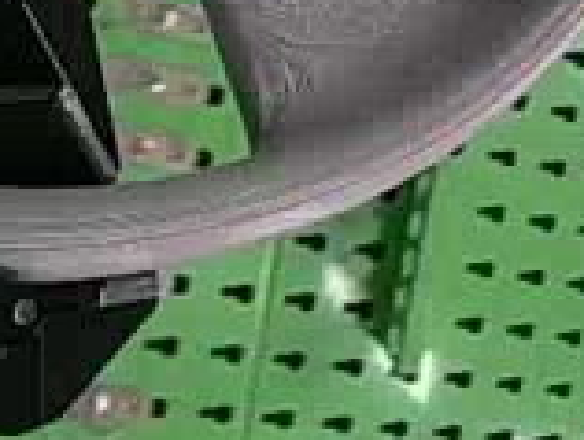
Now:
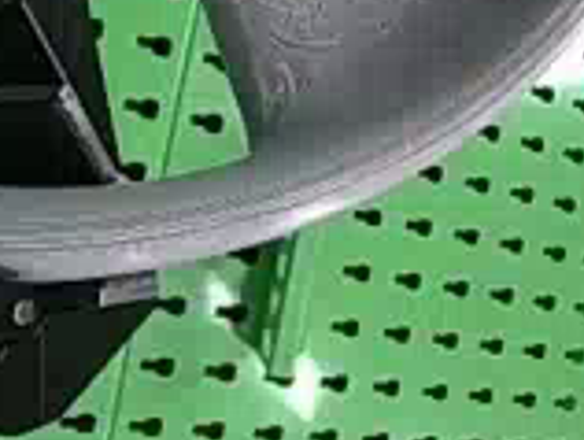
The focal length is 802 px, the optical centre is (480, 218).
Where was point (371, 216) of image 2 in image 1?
[494, 212]
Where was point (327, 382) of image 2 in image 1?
[451, 378]
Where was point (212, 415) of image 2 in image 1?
[341, 409]
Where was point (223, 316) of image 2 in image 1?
[351, 312]
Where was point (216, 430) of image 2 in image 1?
[344, 423]
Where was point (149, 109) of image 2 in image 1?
hidden
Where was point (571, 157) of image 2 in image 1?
out of view
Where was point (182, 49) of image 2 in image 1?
hidden
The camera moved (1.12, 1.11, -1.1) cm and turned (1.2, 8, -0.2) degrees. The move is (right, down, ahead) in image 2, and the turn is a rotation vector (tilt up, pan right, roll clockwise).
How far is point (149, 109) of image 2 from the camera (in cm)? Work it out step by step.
Same point in image 1: hidden, so can't triangulate
Depth: about 62.7 cm
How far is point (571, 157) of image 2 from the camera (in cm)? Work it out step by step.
Same point in image 1: out of view, so can't triangulate
Depth: about 81.0 cm
